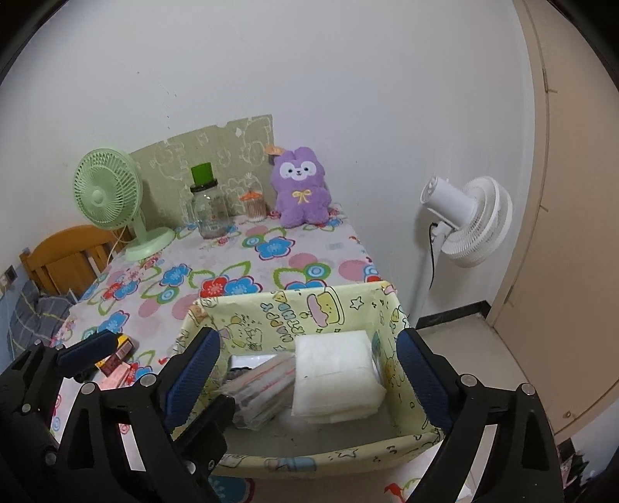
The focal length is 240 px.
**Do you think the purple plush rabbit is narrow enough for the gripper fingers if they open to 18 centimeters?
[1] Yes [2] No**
[1] Yes

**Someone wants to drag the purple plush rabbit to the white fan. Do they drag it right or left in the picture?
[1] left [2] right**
[2] right

